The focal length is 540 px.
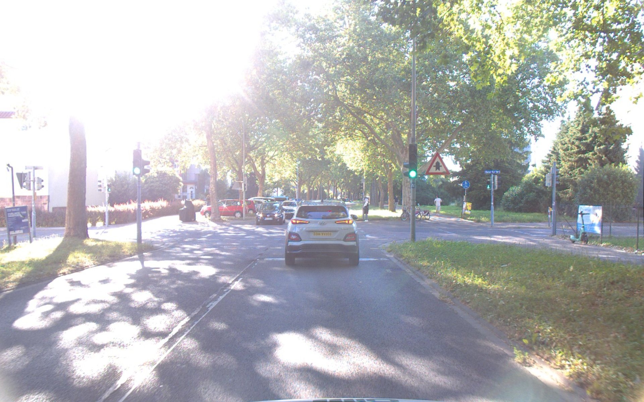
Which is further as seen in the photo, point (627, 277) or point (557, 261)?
point (557, 261)

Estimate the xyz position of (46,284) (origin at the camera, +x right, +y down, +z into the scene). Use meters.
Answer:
(-5.26, 1.56, 10.16)

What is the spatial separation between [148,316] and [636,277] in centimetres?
729

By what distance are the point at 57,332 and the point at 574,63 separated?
48.4 feet

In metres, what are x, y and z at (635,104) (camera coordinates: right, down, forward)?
(8.05, -2.34, 14.17)

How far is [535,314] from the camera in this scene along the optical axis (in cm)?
674

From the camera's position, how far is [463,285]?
9050 millimetres

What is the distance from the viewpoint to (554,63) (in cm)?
1286

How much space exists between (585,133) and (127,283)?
42199 mm

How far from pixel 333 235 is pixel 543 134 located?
29.8 meters

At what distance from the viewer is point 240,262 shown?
14.0 meters

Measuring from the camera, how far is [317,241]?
1239 centimetres

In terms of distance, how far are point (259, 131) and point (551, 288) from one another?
41857mm

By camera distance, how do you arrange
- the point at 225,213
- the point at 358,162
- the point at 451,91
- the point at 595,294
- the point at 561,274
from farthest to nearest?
the point at 358,162, the point at 225,213, the point at 451,91, the point at 561,274, the point at 595,294

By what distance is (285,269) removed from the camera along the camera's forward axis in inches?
486

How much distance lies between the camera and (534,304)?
7.26 meters

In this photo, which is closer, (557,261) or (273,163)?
(557,261)

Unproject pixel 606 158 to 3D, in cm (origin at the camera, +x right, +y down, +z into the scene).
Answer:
(2112, -285, 4096)

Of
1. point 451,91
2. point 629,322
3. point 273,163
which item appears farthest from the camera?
point 273,163

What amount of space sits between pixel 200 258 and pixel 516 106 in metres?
28.5

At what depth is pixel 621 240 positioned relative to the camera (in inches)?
869

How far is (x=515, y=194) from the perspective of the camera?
59.3 meters
